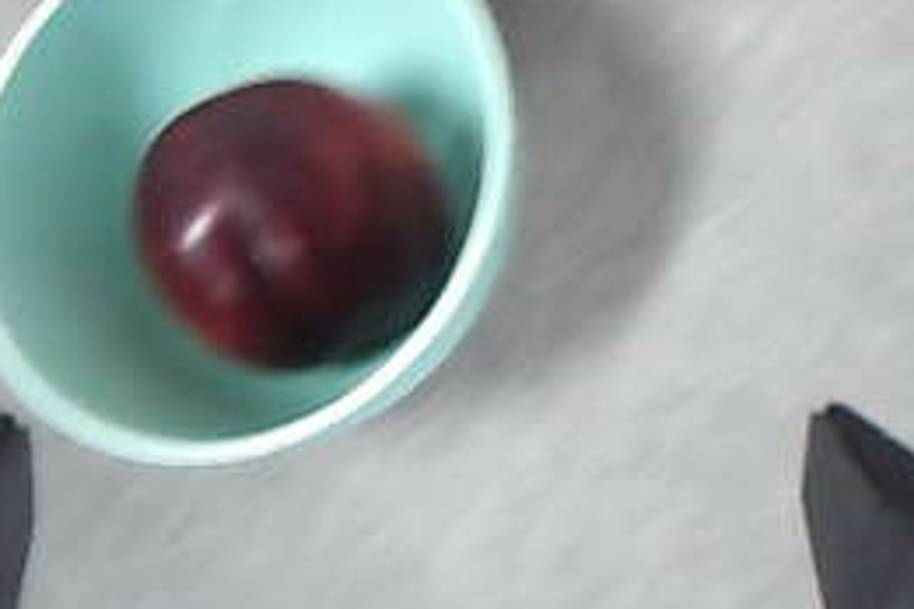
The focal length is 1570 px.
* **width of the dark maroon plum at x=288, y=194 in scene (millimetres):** 61
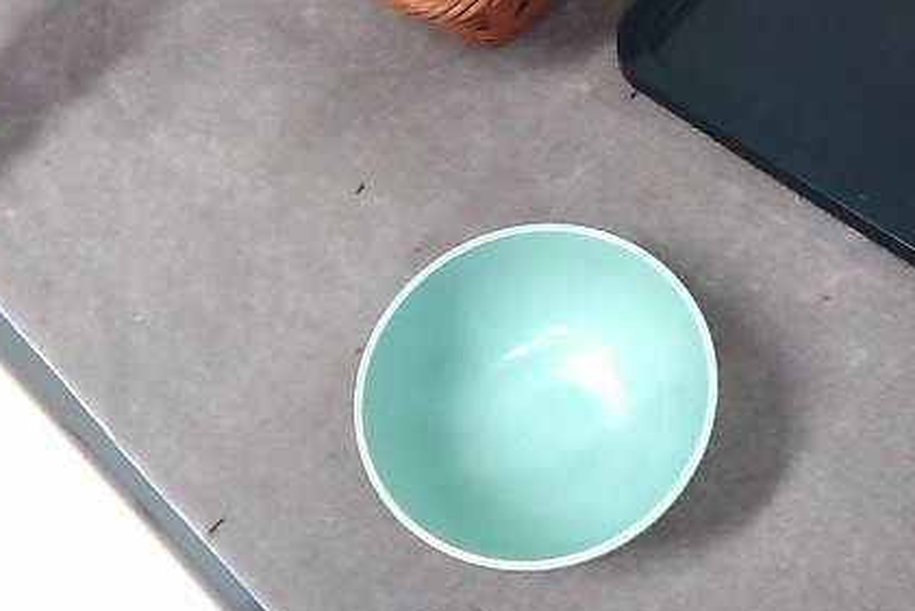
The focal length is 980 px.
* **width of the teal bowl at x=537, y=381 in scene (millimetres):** 126
